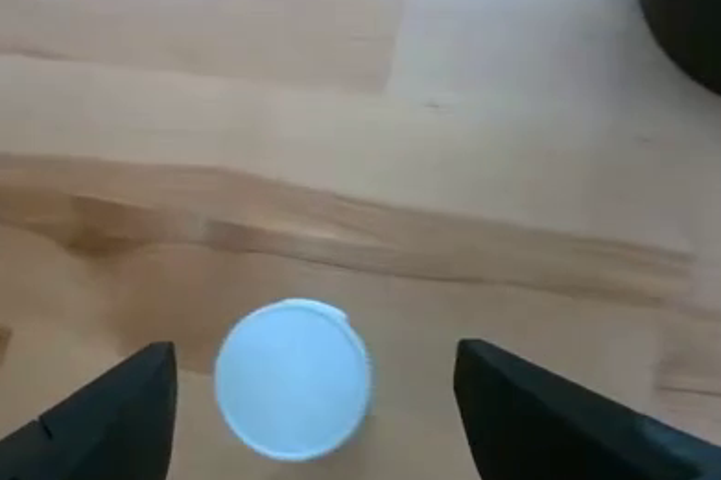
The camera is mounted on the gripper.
distance from fingertips to the pale blue bottle - 0.4 inches.
